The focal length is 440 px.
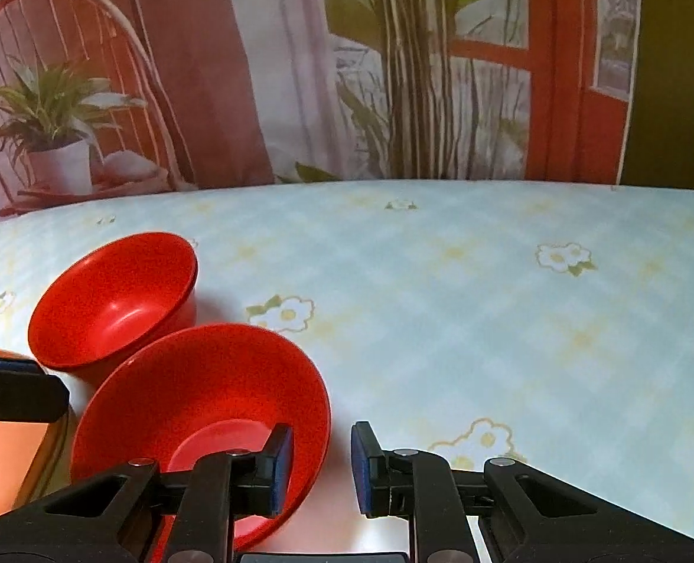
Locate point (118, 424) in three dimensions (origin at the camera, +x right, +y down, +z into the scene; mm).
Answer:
(-111, 67, 185)

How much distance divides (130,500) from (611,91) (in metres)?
0.468

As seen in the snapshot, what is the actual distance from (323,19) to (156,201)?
0.853 feet

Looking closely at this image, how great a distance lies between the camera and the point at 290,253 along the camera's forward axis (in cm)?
33.4

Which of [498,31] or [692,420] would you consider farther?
[498,31]

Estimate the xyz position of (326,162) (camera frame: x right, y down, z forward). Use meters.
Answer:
(-0.022, -0.136, 0.491)

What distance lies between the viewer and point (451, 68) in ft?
1.248

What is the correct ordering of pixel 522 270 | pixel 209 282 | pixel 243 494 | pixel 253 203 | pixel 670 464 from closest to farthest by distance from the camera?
pixel 243 494
pixel 670 464
pixel 522 270
pixel 209 282
pixel 253 203

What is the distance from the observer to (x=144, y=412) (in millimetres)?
197

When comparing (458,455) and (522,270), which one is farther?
(522,270)

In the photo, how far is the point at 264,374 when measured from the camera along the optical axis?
0.201 metres

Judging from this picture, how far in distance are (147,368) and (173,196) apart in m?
0.305

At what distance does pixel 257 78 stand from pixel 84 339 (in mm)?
321

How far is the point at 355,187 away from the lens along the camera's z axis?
40.7cm

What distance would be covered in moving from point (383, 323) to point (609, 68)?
1.098 feet

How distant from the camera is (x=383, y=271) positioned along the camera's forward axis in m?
0.305

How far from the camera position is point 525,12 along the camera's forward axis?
0.325 metres

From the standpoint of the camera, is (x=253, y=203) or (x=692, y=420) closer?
(x=692, y=420)

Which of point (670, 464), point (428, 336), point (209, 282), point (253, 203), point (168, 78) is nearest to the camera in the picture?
point (670, 464)

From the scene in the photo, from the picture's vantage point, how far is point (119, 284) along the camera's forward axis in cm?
28.6

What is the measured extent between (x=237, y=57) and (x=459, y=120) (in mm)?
240

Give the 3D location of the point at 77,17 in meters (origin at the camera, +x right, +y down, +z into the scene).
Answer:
(-0.317, -0.334, 0.391)

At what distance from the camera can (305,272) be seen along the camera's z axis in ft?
1.030
